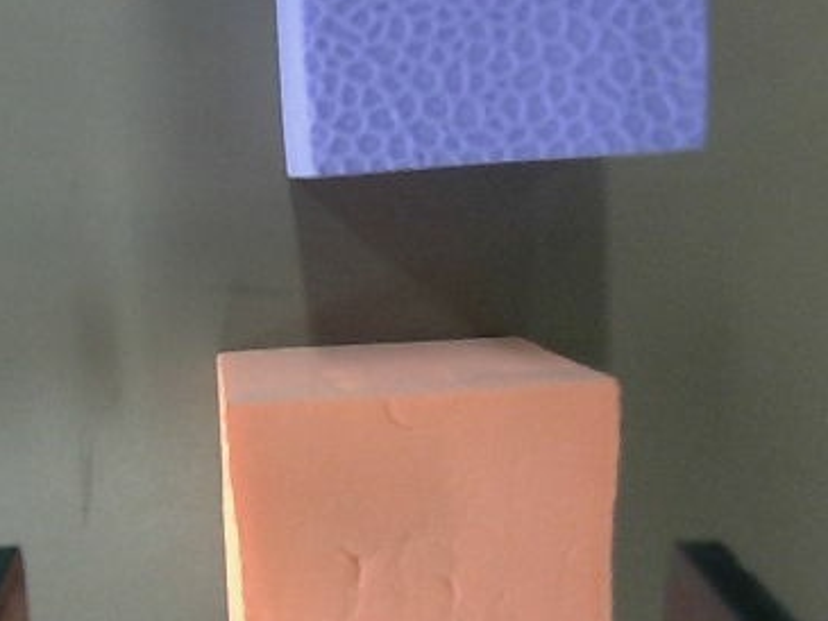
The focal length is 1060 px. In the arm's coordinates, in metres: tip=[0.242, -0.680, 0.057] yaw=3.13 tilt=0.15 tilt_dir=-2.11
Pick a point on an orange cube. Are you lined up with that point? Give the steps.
Orange cube: at (423, 554)
Going straight down, the gripper lands at: (344, 568)
Offset right in the picture: about 0.011 m
Offset up in the picture: about 0.005 m
Picture right, in the arm's axes = (cos(yaw), sin(yaw)) = (cos(3.13), sin(3.13)) = (-1.000, 0.012)
Picture up, in the arm's axes = (-sin(yaw), cos(yaw)) = (-0.012, -1.000)
Move = offset right * picture right + offset up * picture up = 0.011 * (-1.000, 0.012) + 0.005 * (-0.012, -1.000) = (-0.011, -0.005) m
Target = tip + move = (0.242, -0.680) + (-0.011, -0.005) = (0.231, -0.685) m
Length of the move = sqrt((-0.011)^2 + (-0.005)^2) = 0.012 m
Lined up (within 0.02 m)? 0.012 < 0.02, so yes
